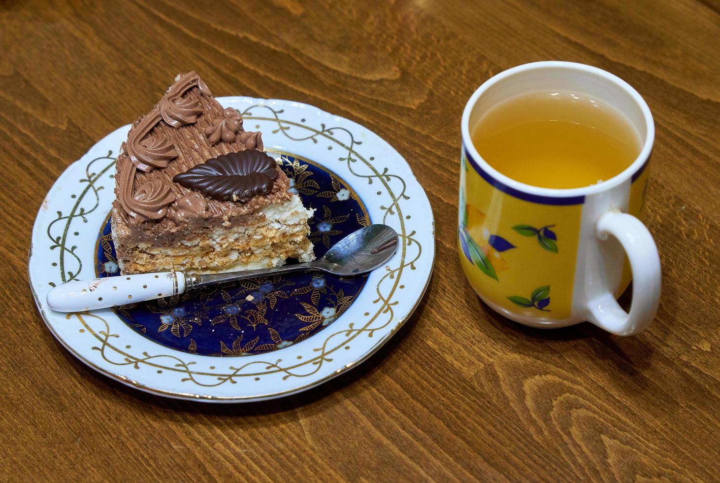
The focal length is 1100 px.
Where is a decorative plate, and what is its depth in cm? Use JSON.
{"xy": [250, 310], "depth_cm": 49.8}
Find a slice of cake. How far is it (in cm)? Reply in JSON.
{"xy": [202, 191], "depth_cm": 50.6}
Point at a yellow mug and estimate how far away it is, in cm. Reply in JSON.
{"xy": [559, 224], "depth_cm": 42.5}
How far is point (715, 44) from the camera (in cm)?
60.4
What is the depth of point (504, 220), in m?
0.44
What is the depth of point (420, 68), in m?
0.61
